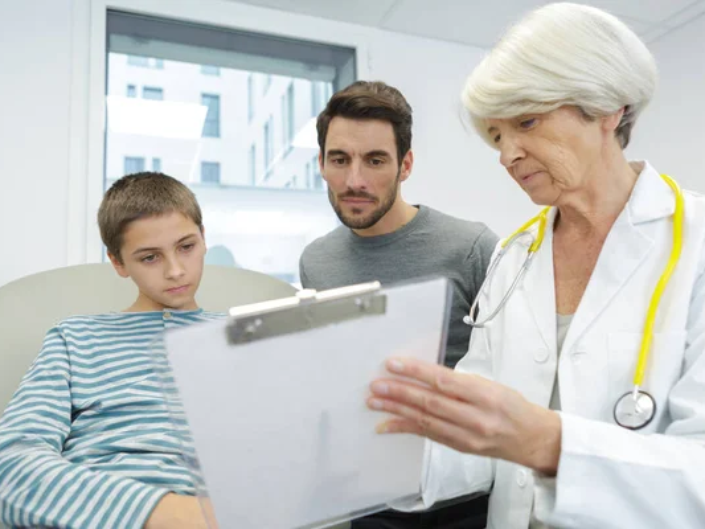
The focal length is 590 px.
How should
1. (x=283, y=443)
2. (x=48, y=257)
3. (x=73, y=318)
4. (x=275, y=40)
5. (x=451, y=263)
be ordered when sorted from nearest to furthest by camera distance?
(x=283, y=443) → (x=73, y=318) → (x=451, y=263) → (x=48, y=257) → (x=275, y=40)

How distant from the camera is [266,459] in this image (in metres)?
0.61

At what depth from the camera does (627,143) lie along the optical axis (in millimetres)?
1079

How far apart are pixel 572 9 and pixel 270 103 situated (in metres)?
1.74

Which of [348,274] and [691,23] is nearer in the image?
[348,274]

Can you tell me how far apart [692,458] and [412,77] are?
2252mm

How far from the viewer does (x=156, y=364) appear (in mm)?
564

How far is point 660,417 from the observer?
2.66ft

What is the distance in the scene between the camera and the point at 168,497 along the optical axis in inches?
33.9

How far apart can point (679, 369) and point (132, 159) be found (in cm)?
204

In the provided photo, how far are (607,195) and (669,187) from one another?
3.8 inches

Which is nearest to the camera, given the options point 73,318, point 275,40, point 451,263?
point 73,318

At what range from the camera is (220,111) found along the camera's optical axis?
2430 millimetres

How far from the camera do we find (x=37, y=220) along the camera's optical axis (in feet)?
6.69

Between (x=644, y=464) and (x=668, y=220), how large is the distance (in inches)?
17.1

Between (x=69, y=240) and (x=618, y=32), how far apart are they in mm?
1832

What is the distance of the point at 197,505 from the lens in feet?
2.80

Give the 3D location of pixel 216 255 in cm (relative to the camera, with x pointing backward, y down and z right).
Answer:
(-231, -3, -54)

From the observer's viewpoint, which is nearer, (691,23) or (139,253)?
(139,253)

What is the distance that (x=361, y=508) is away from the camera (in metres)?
0.70

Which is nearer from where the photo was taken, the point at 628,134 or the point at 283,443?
the point at 283,443

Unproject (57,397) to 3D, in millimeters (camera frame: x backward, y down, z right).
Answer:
(-1021, 231, -512)

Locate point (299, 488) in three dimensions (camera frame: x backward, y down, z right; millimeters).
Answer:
(-636, 243, -57)
